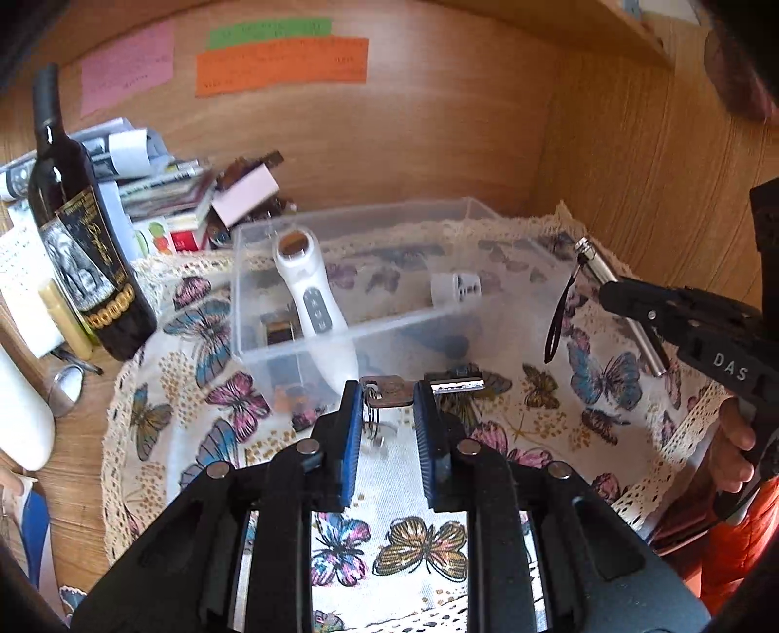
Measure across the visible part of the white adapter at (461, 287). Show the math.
True size ≈ 4.5 cm
Edge pixels: (431, 291), (480, 286)
Size in the image = √((480 - 431)² + (291 - 286)²) = 49 px
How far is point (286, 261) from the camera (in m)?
0.228
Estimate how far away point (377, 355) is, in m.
0.177
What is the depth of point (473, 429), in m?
0.194
